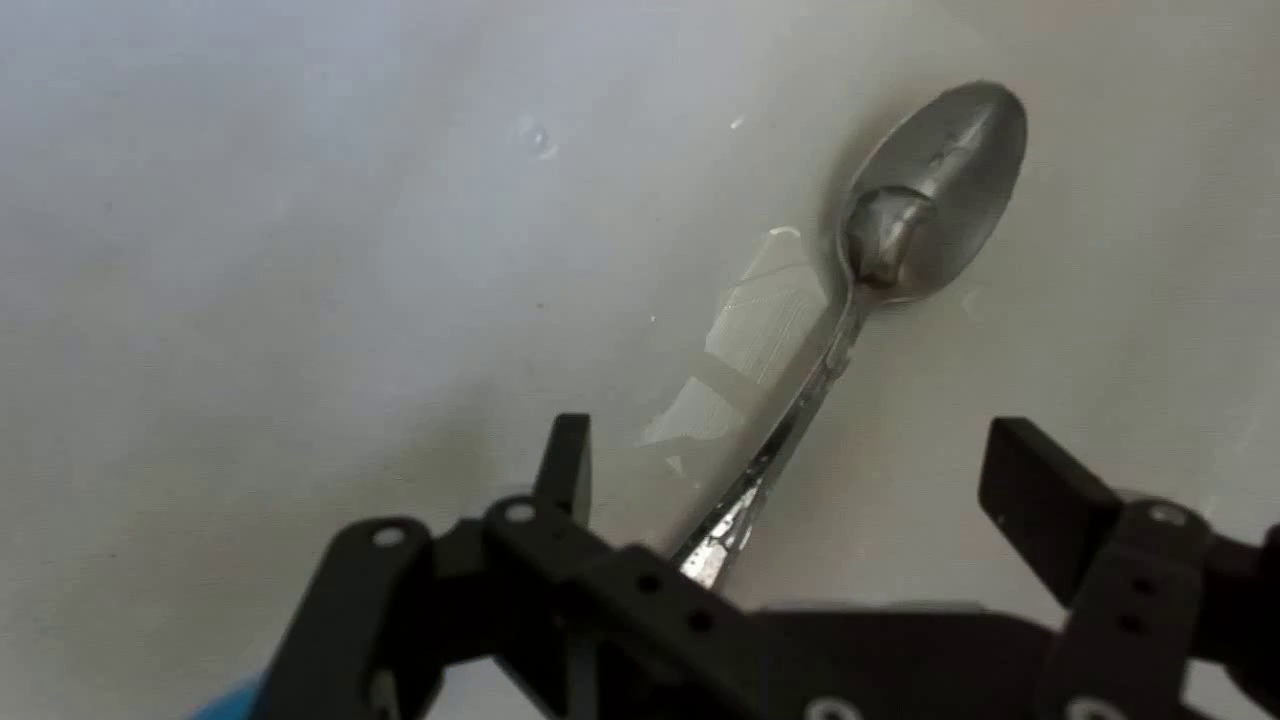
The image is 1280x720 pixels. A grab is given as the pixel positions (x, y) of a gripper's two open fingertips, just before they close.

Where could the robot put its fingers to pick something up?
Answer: [[852, 122], [993, 264]]

